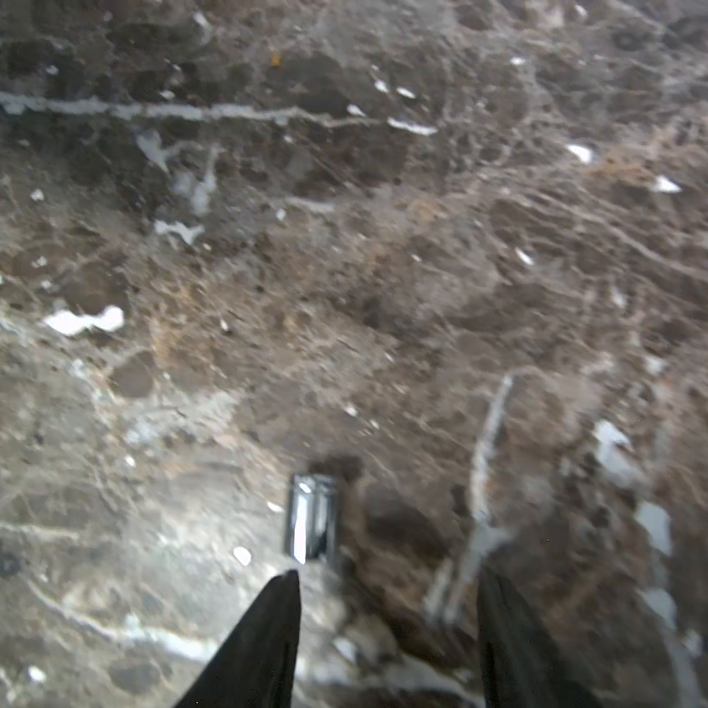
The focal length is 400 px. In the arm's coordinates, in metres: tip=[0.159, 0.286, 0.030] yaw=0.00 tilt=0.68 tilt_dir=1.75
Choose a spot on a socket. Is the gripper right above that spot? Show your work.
Socket: at (312, 518)
Going straight down, the gripper lands at: (396, 564)
Gap right in the picture ≈ -0.021 m
Gap up in the picture ≈ 0.013 m
Picture right, in the arm's axes = (cos(yaw), sin(yaw)) = (cos(0.00), sin(0.00)) = (1.000, 0.000)
Picture up, in the arm's axes = (-sin(yaw), cos(yaw)) = (0.000, 1.000)
Move = gap right × picture right + gap up × picture up = -0.021 × (1.000, 0.000) + 0.013 × (0.000, 1.000) = (-0.021, 0.013) m
Goal = tip + move = (0.159, 0.286) + (-0.021, 0.013) = (0.138, 0.299) m
Distance to move = √((-0.021)² + 0.013²) = 0.025 m
Lined up (within 0.02 m)? 0.025 ≥ 0.02, so no
